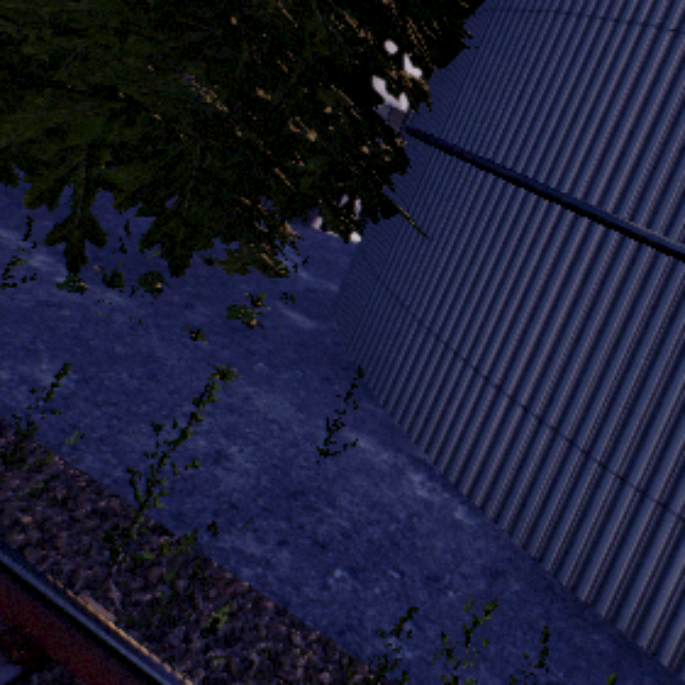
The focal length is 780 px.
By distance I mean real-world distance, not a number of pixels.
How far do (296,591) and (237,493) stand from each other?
103cm

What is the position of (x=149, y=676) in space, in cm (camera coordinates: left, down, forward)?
(72, 130, 368)

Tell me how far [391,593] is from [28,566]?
234 cm

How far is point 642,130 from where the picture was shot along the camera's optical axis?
20.3ft

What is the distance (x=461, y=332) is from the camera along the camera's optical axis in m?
7.72

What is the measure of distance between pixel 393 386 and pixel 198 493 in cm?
314

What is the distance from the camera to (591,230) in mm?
6503

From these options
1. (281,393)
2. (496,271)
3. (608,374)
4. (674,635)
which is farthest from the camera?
(281,393)

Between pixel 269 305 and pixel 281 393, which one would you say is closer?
pixel 281 393

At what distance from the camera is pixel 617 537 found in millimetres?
6082

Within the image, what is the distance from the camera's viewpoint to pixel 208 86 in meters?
7.54

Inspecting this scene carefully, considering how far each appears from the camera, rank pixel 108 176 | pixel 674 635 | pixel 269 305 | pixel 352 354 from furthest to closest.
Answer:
pixel 269 305 → pixel 352 354 → pixel 108 176 → pixel 674 635

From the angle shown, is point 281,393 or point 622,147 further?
point 281,393

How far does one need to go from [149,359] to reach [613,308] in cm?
413

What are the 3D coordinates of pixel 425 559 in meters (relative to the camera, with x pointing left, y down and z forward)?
(-0.66, 1.53, 6.04)

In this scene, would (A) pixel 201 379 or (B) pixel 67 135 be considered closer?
(A) pixel 201 379

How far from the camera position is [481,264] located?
7.65 m

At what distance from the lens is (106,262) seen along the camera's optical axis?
973cm

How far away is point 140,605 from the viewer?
14.4ft

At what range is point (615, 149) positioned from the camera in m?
6.38

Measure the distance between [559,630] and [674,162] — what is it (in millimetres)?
3659

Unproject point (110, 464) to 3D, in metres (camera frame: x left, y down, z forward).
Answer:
(1.44, 0.73, 5.80)

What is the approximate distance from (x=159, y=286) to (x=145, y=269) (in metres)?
0.92
